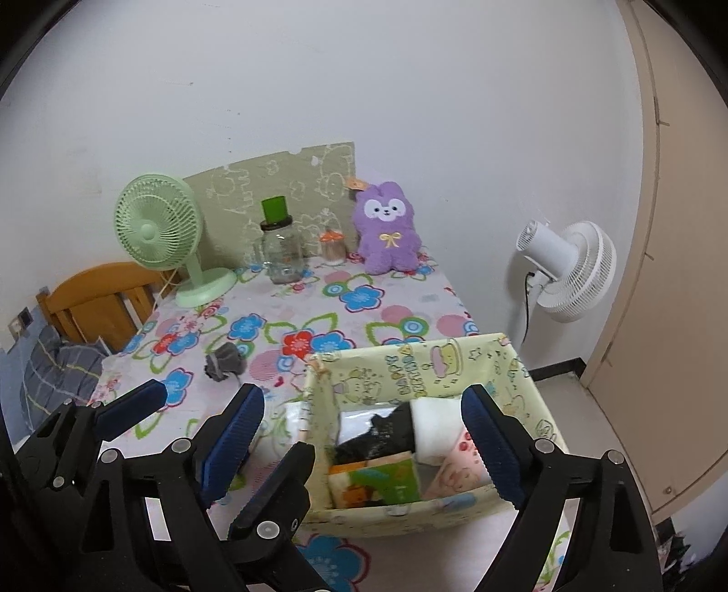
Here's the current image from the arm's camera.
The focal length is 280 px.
Operator: How far does the camera sit from the green desk fan at (173, 237) (centimeters)?
Robot: Around 44.2 centimeters.
Operator: What depth does the camera see the white soft pack at (437, 426) at (centimeters)?
Robot: Around 23.9 centimeters.
Operator: Guess how far the grey sock at (224, 361) is from the lens. I need it in centimeters.
Robot: Around 36.1 centimeters.
Operator: Along the viewing direction, how far away is the purple plush at (387, 230) (centimeters)?
Robot: Around 56.9 centimeters.
Operator: which one closer to camera, the green-orange pack at (378, 483) or the white floor fan at (569, 273)?
Robot: The green-orange pack.
Operator: How far are the black cloth at (382, 433) and the white floor fan at (569, 273) from each other (centimeters)?
Robot: Around 62.3 centimeters.
Operator: From the camera's point of view, which is nearer: the small orange-lid jar at (332, 248) or the point at (386, 495)?
Robot: The point at (386, 495).
Operator: Estimate the distance from the camera to the pink pack at (460, 469). I need it in centimeters.
Robot: Around 20.5 centimeters.
